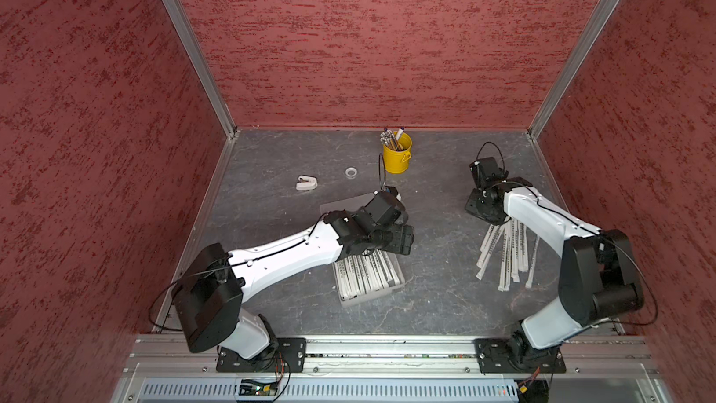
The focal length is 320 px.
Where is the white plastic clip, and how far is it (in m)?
(304, 183), 1.054 m
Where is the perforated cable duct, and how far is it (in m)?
(222, 392), 0.714 m
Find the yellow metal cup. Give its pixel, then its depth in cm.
(394, 161), 106.0 cm
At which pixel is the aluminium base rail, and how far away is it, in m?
(367, 359), 0.759 m
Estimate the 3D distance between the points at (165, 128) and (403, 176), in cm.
72.6
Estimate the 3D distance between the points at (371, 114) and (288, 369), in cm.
83.9
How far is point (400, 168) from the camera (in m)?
1.101
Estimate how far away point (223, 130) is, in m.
1.238
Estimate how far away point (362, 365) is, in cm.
74.6
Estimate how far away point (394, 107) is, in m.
1.197
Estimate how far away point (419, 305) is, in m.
0.832
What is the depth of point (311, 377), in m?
0.733
